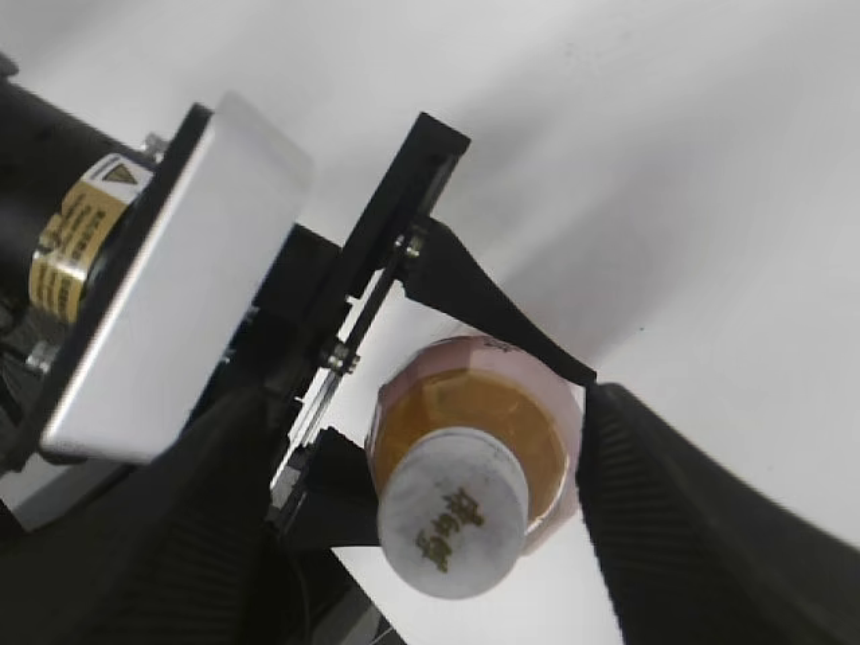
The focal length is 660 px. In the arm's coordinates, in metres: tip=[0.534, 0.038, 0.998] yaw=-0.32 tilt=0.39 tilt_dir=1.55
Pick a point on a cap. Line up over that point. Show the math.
Cap: pixel (450, 526)
Spot straight below the gripper: (445, 389)
Gap right in the picture ≈ 0.003 m
Gap up in the picture ≈ -0.019 m
Picture right, in the arm's axes = (cos(yaw), sin(yaw)) = (cos(-0.32), sin(-0.32)) = (0.949, -0.315)
Picture up, in the arm's axes = (-sin(yaw), cos(yaw)) = (0.315, 0.949)
Move = gap right * picture right + gap up * picture up = 0.003 * (0.949, -0.315) + (-0.019) * (0.315, 0.949) = (-0.003, -0.019) m
New position = tip + move = (0.534, 0.038) + (-0.003, -0.019) = (0.531, 0.019) m
Length of the move = sqrt((-0.003)^2 + (-0.019)^2) = 0.019 m
Lined up before moving (within 0.02 m)? 0.019 < 0.02, so yes
